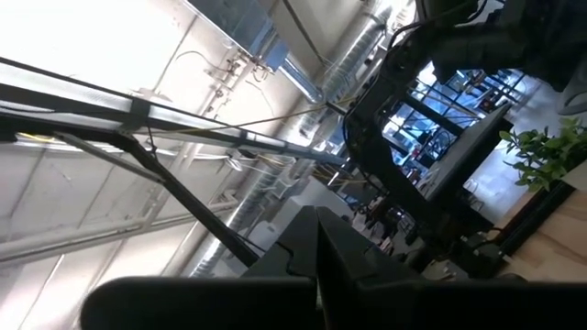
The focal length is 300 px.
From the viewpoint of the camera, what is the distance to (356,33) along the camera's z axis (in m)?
4.134

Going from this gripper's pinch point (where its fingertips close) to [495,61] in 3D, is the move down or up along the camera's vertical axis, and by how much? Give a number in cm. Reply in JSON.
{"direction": "up", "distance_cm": 14.3}

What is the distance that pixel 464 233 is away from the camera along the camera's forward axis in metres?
0.729

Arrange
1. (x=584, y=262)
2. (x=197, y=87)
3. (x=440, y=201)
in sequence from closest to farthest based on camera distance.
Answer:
(x=584, y=262) → (x=440, y=201) → (x=197, y=87)

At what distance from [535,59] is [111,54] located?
2.515 m

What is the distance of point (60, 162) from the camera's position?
251.8cm

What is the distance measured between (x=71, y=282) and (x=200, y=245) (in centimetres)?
180.7

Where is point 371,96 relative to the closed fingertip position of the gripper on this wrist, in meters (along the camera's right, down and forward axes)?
(0.133, -0.144, 0.425)

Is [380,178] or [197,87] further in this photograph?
[197,87]

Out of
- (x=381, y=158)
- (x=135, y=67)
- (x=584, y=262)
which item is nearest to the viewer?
(x=584, y=262)

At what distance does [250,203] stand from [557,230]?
445.6cm

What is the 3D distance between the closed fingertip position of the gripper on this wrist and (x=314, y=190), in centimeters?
465.8

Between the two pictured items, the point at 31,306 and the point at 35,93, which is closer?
the point at 35,93

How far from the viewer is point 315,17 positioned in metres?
3.563

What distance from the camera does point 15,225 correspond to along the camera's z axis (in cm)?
249.3

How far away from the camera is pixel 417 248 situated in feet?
3.402

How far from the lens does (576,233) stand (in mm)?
508

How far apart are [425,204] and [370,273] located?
67.8cm

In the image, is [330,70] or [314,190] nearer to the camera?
[330,70]

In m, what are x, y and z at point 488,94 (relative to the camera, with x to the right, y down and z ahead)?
(2.603, -0.952, 3.901)

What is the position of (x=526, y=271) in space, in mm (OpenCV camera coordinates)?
(441, 196, 551)

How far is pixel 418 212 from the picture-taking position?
67.1 centimetres

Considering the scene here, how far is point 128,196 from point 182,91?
142.7 centimetres

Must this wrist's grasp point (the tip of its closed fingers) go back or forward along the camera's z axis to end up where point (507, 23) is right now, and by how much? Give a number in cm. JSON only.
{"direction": "forward", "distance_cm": 20.9}

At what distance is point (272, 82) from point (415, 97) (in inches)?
102.40

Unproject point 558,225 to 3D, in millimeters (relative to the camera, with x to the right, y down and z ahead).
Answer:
(511, 111, 565)

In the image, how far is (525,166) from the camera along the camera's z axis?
570 millimetres
